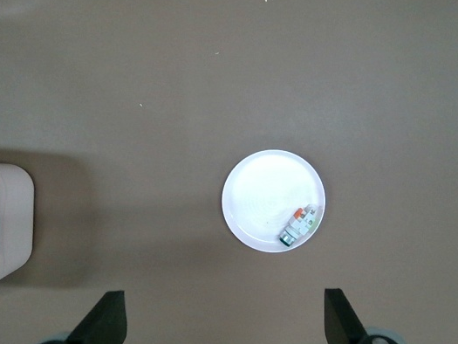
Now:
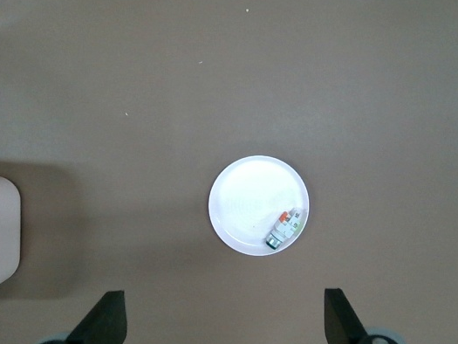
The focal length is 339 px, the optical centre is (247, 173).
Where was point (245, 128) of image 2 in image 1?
[261, 122]
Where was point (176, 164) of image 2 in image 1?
[190, 157]
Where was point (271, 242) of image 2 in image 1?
[285, 239]
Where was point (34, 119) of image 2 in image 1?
[49, 108]
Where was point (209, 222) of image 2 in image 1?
[222, 217]
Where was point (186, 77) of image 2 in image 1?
[202, 68]
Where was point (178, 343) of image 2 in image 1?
[187, 338]
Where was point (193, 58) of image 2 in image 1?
[209, 49]
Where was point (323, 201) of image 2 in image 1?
[339, 198]
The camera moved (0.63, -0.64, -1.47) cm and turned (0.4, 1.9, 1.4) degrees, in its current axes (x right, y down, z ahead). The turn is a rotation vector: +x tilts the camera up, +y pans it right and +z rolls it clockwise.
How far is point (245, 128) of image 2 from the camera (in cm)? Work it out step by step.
Match in image 1: (261, 122)
Lens distortion: small
With the camera's turn undone = (261, 122) rotated by (-0.4, -1.9, -1.4) degrees = (249, 124)
Shift in x = 249 - 245 = 4 px, too small to triangulate
Estimated depth ≈ 62.7 cm
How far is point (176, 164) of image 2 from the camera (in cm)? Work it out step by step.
Match in image 1: (190, 157)
Lens distortion: small
With the camera's turn undone = (190, 157) rotated by (-0.4, -1.9, -1.4) degrees = (178, 161)
Shift in y = 161 - 164 = -3 px, too small to triangulate
Estimated depth ≈ 62.8 cm
